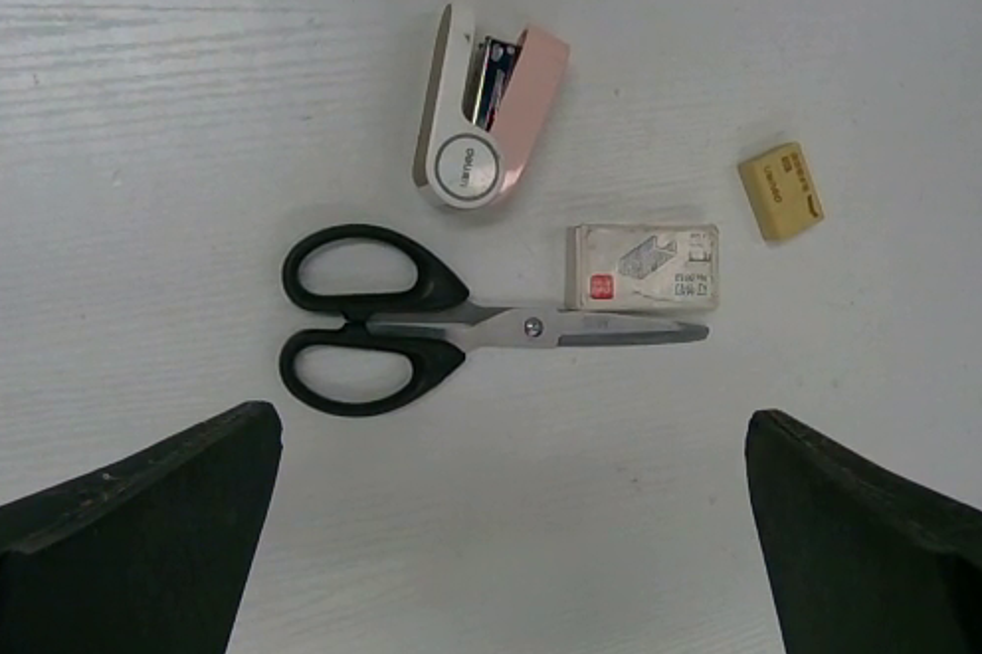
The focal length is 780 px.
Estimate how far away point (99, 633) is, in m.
0.09
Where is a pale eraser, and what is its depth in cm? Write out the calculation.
Position in the image: (620, 266)
Edge pixels: (641, 224), (641, 310)
Size in the image = 310 - 224 = 86 px
Actual size ≈ 3.0 cm
Depth = focal length × actual size / size in the image = 780 × 3.0 / 86 = 27.2 cm
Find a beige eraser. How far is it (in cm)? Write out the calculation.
Position in the image: (779, 187)
Edge pixels: (767, 154), (798, 233)
Size in the image = √((798 - 767)² + (233 - 154)²) = 85 px
Actual size ≈ 3.2 cm
Depth = focal length × actual size / size in the image = 780 × 3.2 / 85 = 29.4 cm
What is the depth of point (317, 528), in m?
0.27
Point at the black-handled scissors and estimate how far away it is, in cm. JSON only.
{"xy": [428, 322], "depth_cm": 26.6}
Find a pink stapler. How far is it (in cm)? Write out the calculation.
Position in the image: (490, 94)
Edge pixels: (456, 209), (503, 42)
Size in the image = √((503 - 456)² + (209 - 42)²) = 173 px
Actual size ≈ 5.7 cm
Depth = focal length × actual size / size in the image = 780 × 5.7 / 173 = 25.7 cm
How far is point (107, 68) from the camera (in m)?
0.23
